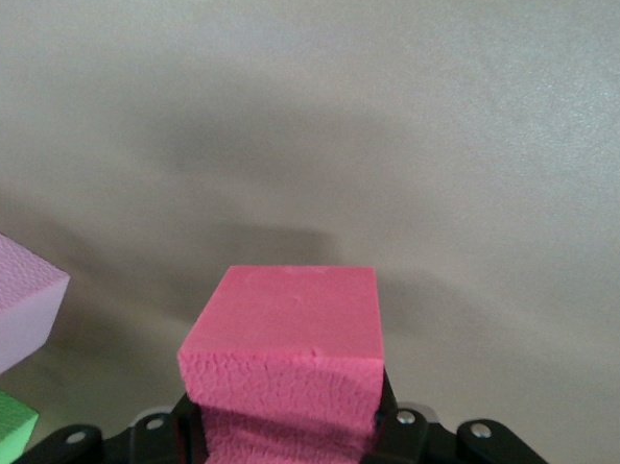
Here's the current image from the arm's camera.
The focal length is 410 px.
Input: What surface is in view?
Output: It's a plain, smooth, greyish-beige surface with soft shadows on it.
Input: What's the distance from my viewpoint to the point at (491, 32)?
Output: 17.6 cm
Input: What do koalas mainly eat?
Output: Koalas mainly eat eucalyptus leaves.
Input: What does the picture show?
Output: A black gripper holds a bright pink foam-like block above a plain greyish surface, with parts of a light purple block and a green block at the left edge.
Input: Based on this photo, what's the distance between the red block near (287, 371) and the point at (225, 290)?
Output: 4.7 cm
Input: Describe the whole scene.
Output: A bright pink block with a textured side sits between the black jaws of a gripper at the bottom of the view. A pale purple block and a green block are partly visible at the left edge. The rest is a plain greyish surface with soft shadows.
